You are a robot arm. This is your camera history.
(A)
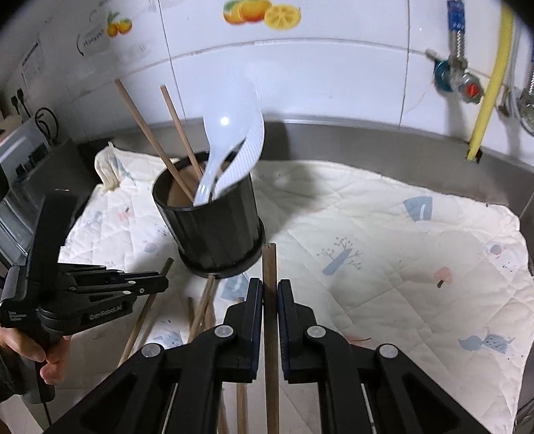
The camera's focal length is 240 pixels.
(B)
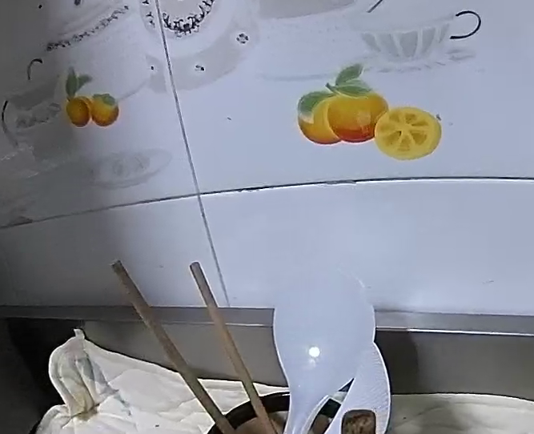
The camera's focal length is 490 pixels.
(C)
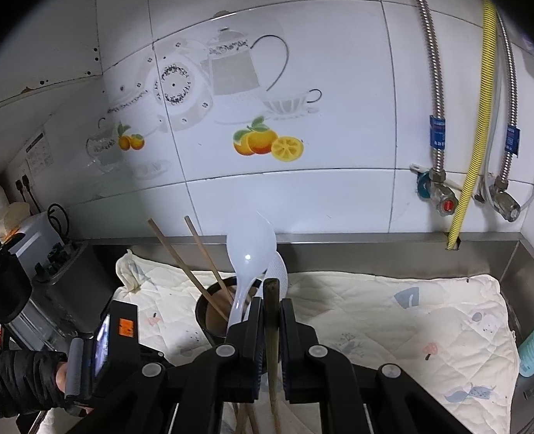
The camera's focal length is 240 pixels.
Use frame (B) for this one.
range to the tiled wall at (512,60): 27.4 centimeters
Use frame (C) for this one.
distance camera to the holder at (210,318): 29.7 centimeters
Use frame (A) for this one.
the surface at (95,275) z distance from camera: 19.2 centimeters
